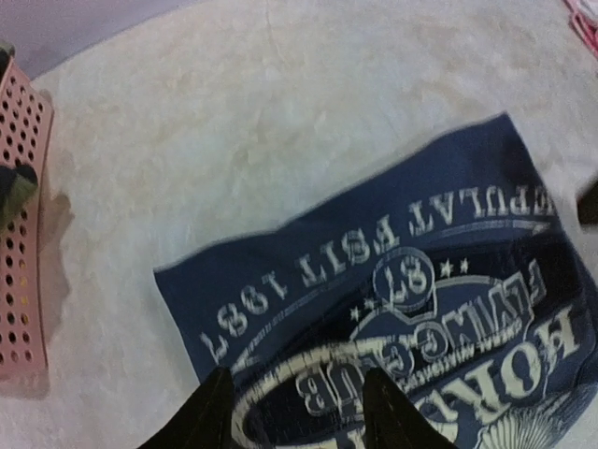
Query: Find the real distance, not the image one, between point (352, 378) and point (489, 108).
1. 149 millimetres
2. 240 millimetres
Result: 2. 240 millimetres
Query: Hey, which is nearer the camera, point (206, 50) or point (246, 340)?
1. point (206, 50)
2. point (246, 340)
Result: 2. point (246, 340)
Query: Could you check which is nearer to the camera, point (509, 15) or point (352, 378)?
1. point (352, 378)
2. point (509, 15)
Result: 1. point (352, 378)
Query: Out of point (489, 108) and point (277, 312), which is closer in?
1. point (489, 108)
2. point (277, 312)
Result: 2. point (277, 312)
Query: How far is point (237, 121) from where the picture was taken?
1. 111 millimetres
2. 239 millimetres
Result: 2. 239 millimetres
